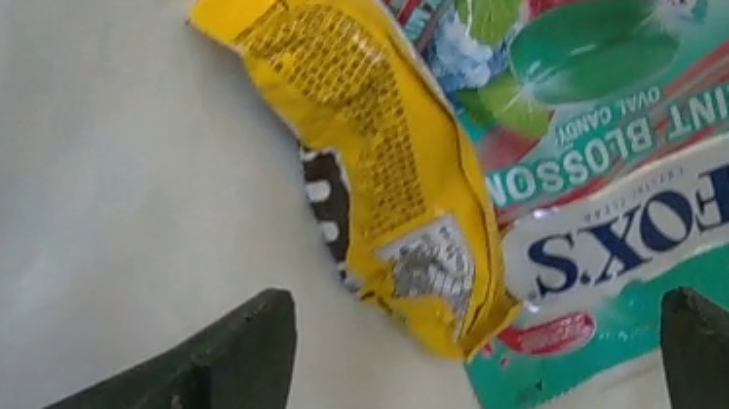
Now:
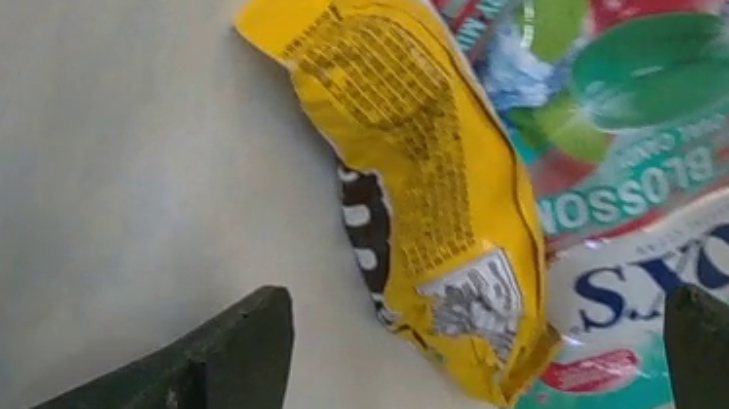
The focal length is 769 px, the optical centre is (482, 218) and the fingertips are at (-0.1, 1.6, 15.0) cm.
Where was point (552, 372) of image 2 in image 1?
[514, 337]
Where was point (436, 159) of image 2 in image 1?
[384, 133]
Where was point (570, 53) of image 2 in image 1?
[509, 36]
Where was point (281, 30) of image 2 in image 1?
[233, 20]
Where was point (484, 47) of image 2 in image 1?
[430, 35]
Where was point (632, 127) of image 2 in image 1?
[571, 103]
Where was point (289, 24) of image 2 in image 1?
[240, 15]
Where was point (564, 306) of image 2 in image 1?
[520, 274]
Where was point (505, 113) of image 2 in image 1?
[452, 95]
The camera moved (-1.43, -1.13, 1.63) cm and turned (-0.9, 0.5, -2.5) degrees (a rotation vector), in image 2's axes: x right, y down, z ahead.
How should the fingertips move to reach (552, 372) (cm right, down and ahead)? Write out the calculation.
Match in image 1: (514, 337)
Lens distortion: small
Without the rotation = (514, 337) rotated by (0.9, -0.5, 2.5) degrees = (502, 326)
Shift in x = 502 - 552 = -50 px
Pixels from centre = 502 - 482 = 20 px
Depth = (focal length * move right - pixels from centre * move ahead) / shift = (769 * (-1.43) - 20 * 1.63) / (-50) = (-1099.67 - 32.6) / (-50) = -1132.27 / (-50) = 22.6 cm
Right of the camera = (x - centre x) * depth / focal length = (552 - 482) * 22.6 / 769 = 2.1 cm
Down from the camera = (y - centre y) * depth / focal length = (372 - 218) * 22.6 / 769 = 4.5 cm
Offset = (right, down, depth) - fingertips = (2.1, 4.5, 22.6) - (-0.1, 1.6, 15.0) = (2.2, 2.9, 7.6) cm
If I closed now, would that point be between the fingertips? no
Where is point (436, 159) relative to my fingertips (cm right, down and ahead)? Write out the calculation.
Match in image 1: (384, 133)
Lens distortion: small
Without the rotation = (384, 133) rotated by (0.9, -0.5, 2.5) degrees = (381, 116)
Shift in x = 381 - 436 = -55 px
Pixels from centre = 381 - 482 = -101 px
Depth = (focal length * move right - pixels from centre * move ahead) / shift = (769 * (-1.43) - (-101) * 1.63) / (-55) = (-1099.67 - (-164.63)) / (-55) = -935.04 / (-55) = 17.0 cm
Right of the camera = (x - centre x) * depth / focal length = (436 - 482) * 17.0 / 769 = -1.0 cm
Down from the camera = (y - centre y) * depth / focal length = (159 - 218) * 17.0 / 769 = -1.3 cm
Offset = (right, down, depth) - fingertips = (-1.0, -1.3, 17.0) - (-0.1, 1.6, 15.0) = (-0.9, -2.9, 2.0) cm
If I closed now, would that point be between the fingertips? no
